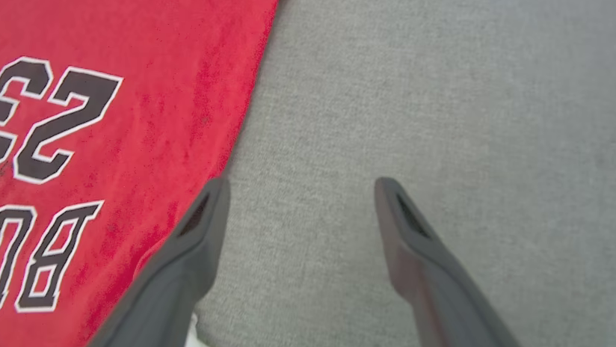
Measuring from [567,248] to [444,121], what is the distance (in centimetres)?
9.9

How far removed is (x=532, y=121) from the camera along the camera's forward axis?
8.96 inches

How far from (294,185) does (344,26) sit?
0.387 feet

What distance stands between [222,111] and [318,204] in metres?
0.085

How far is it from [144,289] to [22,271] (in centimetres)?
19.2

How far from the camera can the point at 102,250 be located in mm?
205

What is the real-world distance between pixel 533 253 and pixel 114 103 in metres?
0.269

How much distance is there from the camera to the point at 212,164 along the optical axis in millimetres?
215

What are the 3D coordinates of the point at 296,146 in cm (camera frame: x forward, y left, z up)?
(22.1, 0.7, 1.6)

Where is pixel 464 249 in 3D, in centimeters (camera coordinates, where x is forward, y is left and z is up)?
(20.5, -8.7, -4.2)

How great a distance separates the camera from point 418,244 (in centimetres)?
8.1

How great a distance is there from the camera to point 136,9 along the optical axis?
25.7cm

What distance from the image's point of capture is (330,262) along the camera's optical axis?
0.203 metres

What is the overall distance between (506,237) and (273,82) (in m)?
0.166

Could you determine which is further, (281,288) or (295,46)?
(295,46)

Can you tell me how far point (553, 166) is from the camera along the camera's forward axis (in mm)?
219

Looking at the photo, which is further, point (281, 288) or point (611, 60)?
point (611, 60)

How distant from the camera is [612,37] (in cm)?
25.2

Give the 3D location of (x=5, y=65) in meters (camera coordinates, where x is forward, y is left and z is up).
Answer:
(0.243, 0.214, 0.076)

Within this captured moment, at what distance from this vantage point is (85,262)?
204 millimetres

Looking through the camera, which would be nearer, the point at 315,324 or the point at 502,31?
the point at 315,324
